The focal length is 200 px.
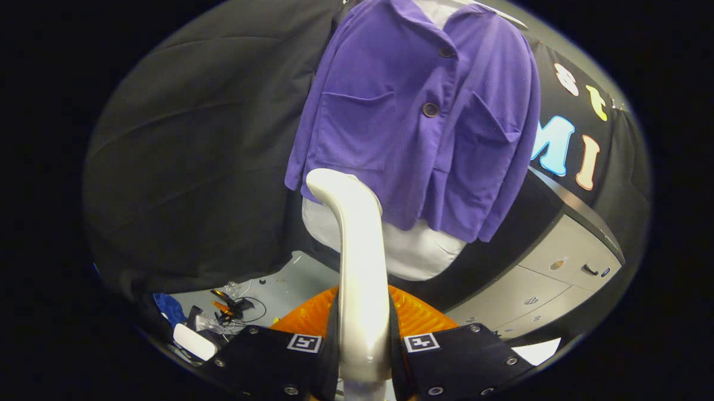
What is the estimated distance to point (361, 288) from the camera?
104 millimetres

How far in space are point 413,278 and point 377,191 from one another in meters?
0.191

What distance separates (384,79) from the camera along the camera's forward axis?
0.723ft

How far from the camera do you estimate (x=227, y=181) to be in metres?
0.642

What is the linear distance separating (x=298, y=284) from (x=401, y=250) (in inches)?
36.85

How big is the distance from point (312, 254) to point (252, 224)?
0.484 m

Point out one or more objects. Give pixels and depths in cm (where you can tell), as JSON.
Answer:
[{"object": "purple jacket", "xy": [417, 119], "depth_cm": 21.8}, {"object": "grey cabinet", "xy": [560, 273]}, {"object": "white garment steamer", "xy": [357, 262], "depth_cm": 11.7}]

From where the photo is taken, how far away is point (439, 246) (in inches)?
10.84

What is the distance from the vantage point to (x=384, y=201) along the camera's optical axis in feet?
0.859

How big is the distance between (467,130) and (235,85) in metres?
0.759

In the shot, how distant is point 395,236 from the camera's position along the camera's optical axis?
0.924 ft

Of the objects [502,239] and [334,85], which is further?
[502,239]

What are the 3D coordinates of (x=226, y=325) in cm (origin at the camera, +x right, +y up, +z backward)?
(-64.1, -68.2, -58.2)

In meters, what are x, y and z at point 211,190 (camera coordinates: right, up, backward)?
(-0.559, 0.047, -0.597)

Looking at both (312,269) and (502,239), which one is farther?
(312,269)

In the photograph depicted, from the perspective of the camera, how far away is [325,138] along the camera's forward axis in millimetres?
282

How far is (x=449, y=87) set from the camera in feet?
0.611

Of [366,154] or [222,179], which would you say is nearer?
[366,154]
